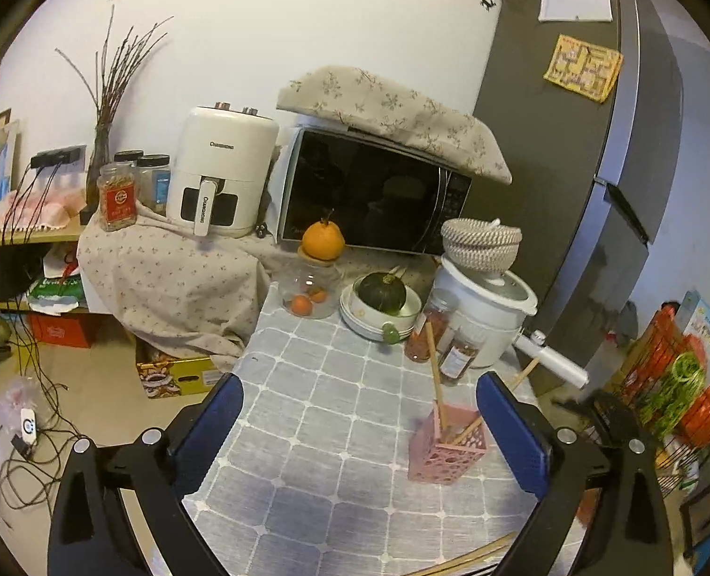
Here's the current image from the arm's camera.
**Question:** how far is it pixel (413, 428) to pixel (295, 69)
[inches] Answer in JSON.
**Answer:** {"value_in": 37.7}

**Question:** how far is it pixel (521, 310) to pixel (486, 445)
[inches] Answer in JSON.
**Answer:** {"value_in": 11.4}

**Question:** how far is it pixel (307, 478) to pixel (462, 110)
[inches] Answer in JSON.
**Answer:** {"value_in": 46.3}

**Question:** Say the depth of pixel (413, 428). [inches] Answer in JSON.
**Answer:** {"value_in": 16.4}

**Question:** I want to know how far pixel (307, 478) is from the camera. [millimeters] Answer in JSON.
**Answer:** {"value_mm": 305}

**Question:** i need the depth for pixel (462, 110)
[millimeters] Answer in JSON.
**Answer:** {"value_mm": 887}

